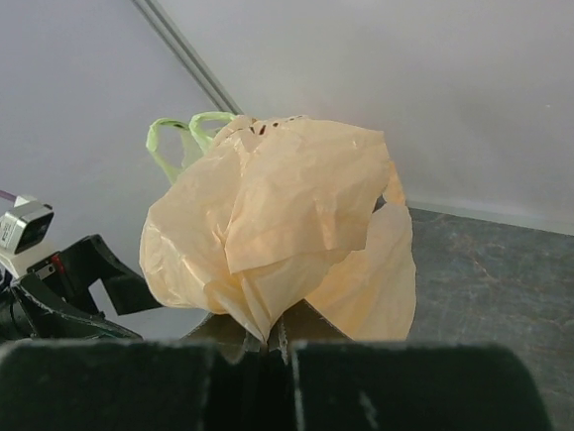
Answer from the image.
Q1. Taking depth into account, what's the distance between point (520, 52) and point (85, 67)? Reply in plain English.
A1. Just about 67.7 centimetres.

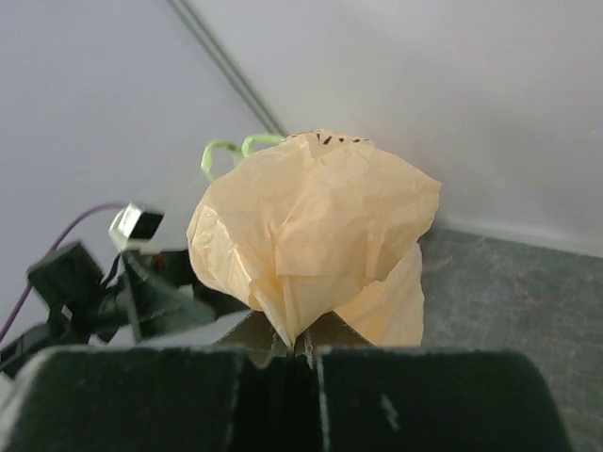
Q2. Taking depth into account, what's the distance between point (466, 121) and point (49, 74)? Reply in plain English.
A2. Just about 68.3 centimetres.

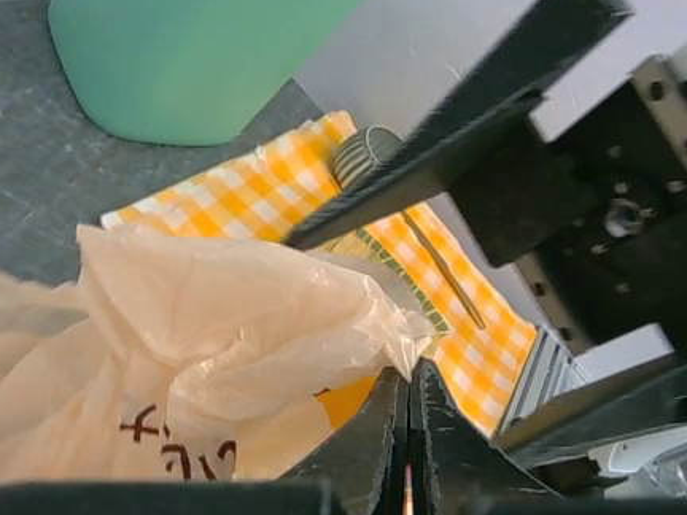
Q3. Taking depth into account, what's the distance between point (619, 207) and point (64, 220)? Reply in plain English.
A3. Just about 49.3 centimetres.

